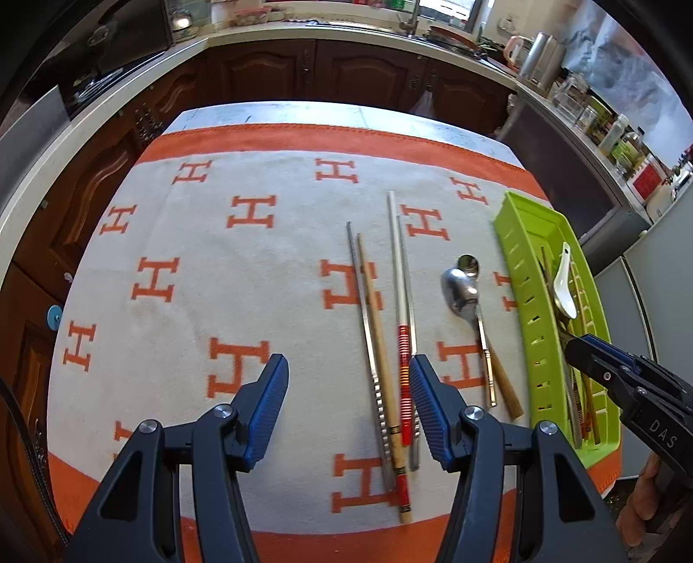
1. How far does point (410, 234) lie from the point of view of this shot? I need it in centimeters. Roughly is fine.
25 centimeters
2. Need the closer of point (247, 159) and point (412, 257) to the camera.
point (412, 257)
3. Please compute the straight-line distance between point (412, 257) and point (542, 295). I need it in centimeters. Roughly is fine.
13 centimeters
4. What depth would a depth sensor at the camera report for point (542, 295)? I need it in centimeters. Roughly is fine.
19 centimeters
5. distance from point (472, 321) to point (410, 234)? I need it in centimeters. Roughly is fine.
10 centimeters
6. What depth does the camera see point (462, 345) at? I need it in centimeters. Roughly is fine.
21 centimeters
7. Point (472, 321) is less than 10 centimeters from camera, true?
no
